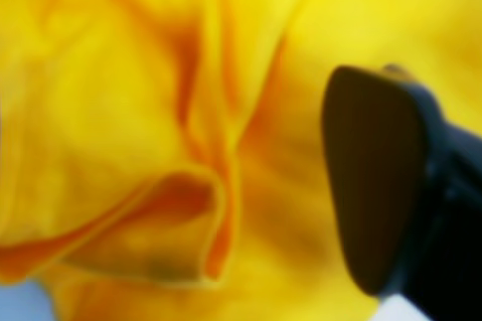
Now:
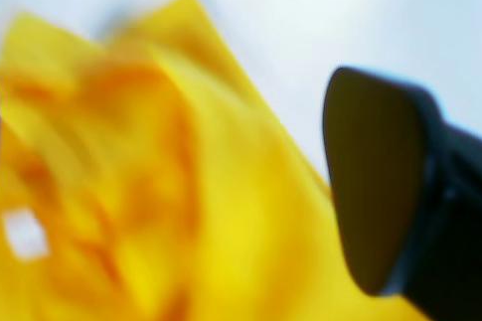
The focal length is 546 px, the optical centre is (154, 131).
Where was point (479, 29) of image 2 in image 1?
out of view
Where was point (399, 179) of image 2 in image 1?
on the gripper
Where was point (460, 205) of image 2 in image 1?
on the gripper
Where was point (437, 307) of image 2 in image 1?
on the gripper
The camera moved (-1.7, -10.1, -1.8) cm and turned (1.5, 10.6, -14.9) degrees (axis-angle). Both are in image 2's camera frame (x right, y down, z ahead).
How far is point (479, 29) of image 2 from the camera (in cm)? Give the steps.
Same point in image 1: out of view, so can't triangulate
Depth by eye ≈ 26.5 cm
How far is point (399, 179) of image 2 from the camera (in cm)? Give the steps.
Same point in image 1: it moves with the camera, so can't triangulate
Depth by eye ≈ 7.9 cm
